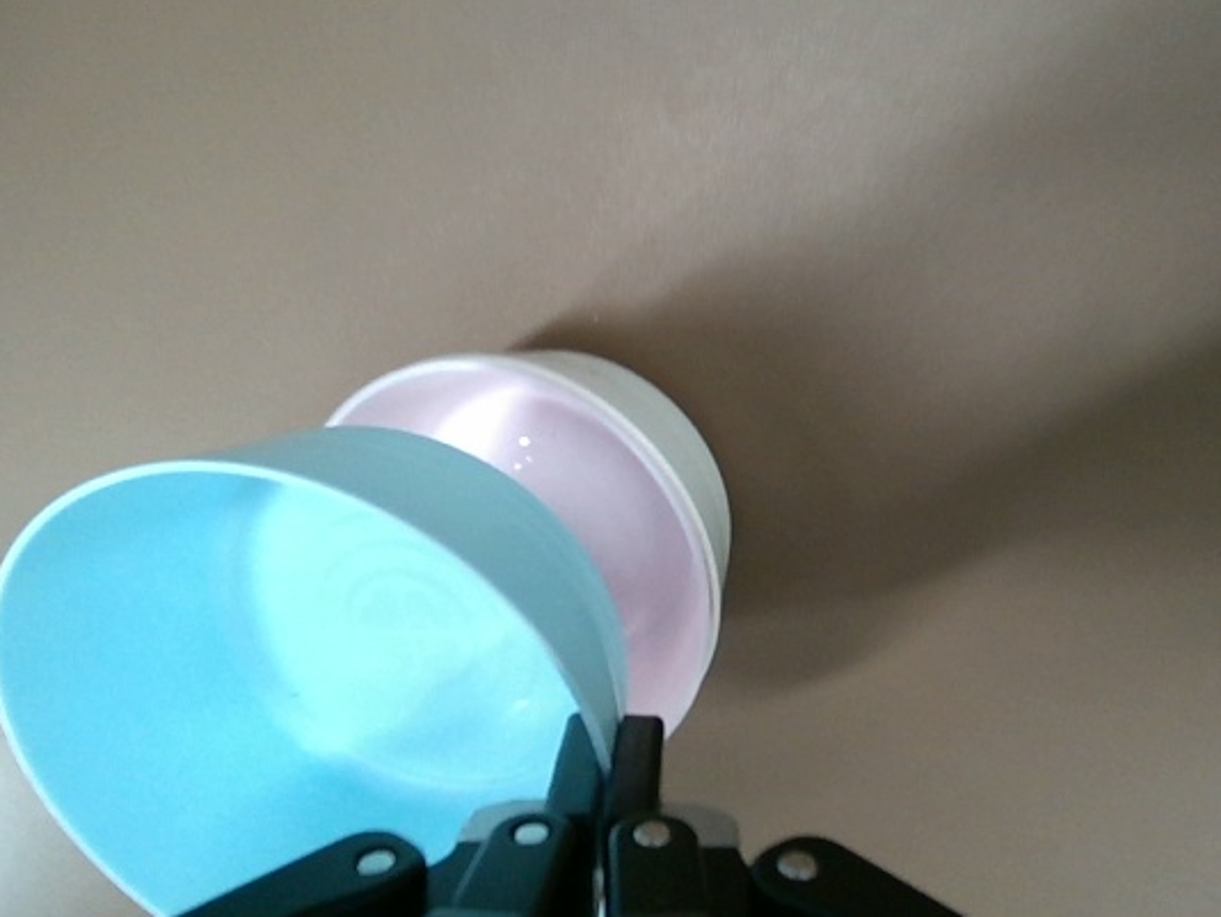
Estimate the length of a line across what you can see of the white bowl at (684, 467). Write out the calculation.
Real size ≈ 10.1 cm
Edges: (440, 357), (718, 618)
Apparent size = √((718 − 440)² + (618 − 357)²) = 381 px
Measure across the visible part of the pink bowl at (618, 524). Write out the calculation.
Real size ≈ 10.1 cm
Edges: (442, 356), (720, 622)
Apparent size = √((720 − 442)² + (622 − 356)²) = 385 px
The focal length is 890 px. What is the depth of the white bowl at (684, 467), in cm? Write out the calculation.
Distance from the camera = focal length × real size / apparent size = 890 × 10.1 / 381 = 23.6 cm
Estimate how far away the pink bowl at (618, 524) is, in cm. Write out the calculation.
Distance from the camera = focal length × real size / apparent size = 890 × 10.1 / 385 = 23.3 cm
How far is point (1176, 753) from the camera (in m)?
0.239
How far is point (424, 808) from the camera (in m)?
0.197
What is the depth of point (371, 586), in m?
0.191
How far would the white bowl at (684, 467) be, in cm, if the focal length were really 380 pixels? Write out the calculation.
Distance from the camera = focal length × real size / apparent size = 380 × 10.1 / 381 = 10.1 cm
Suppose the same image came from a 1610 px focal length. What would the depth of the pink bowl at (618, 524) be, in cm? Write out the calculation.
Distance from the camera = focal length × real size / apparent size = 1610 × 10.1 / 385 = 42.2 cm
